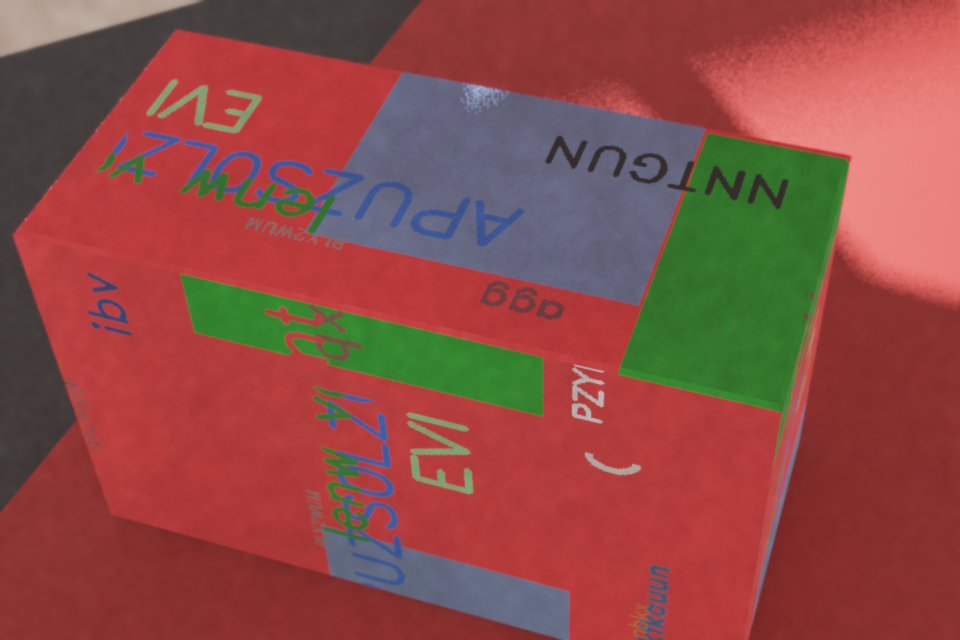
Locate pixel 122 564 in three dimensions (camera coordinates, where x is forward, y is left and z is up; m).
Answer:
(0.300, 0.070, -0.048)

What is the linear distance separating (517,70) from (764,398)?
0.202 m

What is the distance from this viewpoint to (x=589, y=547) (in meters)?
0.260

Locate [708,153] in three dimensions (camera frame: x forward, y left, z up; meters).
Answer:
(0.259, -0.039, 0.028)

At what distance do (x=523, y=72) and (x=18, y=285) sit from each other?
0.140m

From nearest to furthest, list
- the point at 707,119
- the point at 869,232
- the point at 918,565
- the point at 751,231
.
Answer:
the point at 751,231 < the point at 918,565 < the point at 869,232 < the point at 707,119

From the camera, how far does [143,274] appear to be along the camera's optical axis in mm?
248

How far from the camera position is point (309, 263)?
0.244 metres

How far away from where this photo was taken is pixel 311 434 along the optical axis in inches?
10.40

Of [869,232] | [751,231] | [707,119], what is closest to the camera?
[751,231]

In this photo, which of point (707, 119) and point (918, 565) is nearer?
point (918, 565)

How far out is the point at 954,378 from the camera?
326 millimetres

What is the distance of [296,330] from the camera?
9.63 inches

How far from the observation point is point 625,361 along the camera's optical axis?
8.94 inches

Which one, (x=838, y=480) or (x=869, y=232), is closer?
(x=838, y=480)

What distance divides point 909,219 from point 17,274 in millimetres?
217

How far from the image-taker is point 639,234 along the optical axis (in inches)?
9.68

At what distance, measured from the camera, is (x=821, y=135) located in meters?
0.383

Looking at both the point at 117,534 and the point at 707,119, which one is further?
the point at 707,119

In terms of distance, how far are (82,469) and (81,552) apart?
21mm

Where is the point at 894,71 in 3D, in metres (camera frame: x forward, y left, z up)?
(0.399, -0.108, 0.065)

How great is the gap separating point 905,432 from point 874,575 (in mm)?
37
